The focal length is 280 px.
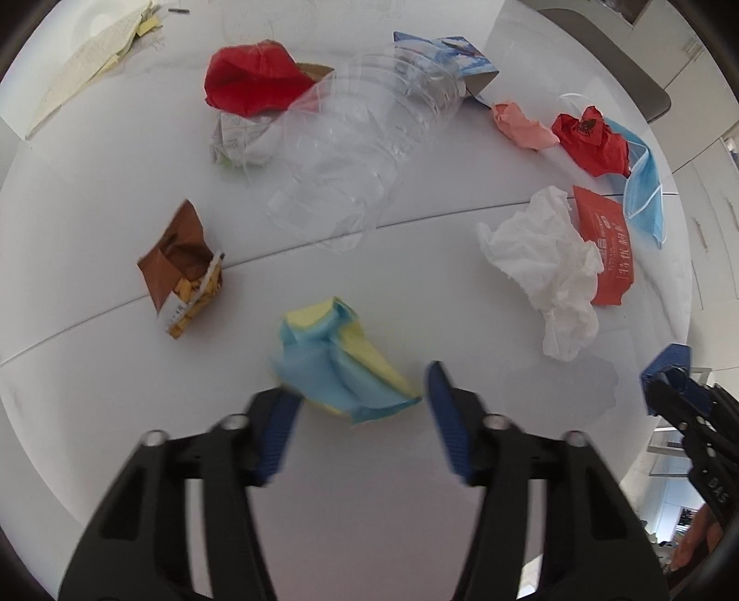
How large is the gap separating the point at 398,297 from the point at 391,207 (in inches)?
1.92

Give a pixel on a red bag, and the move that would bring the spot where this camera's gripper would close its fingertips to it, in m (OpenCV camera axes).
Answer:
[254, 79], offset (-0.068, -0.173, -0.003)

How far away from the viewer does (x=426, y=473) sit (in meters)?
0.12

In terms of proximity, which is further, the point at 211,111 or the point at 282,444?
the point at 211,111

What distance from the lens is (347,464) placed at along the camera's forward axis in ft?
0.39

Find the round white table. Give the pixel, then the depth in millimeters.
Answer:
[139, 416], 112 millimeters

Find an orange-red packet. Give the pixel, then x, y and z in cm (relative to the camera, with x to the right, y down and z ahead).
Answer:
(605,245), at (15.7, -3.6, 13.3)

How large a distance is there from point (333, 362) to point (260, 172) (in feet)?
0.38

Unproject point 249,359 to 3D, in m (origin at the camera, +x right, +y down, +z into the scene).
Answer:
(-0.054, 0.028, 0.125)

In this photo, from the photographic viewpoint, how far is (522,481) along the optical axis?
5.1cm

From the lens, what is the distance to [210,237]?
5.33 inches

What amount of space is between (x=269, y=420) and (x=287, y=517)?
7.8cm

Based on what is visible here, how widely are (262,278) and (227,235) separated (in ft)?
0.11

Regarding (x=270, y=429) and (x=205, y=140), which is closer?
(x=270, y=429)

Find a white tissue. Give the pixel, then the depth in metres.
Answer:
(550, 268), 0.119 metres

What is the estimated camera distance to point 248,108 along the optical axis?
0.15 metres

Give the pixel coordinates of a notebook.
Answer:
(83, 70)

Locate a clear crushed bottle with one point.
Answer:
(356, 153)

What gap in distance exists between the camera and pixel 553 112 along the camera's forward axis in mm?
186

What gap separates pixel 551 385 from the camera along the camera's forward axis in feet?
0.44

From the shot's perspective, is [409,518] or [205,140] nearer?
[409,518]

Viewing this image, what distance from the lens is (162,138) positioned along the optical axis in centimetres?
14.8

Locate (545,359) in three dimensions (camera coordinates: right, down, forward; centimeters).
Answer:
(10.3, 3.3, 13.6)
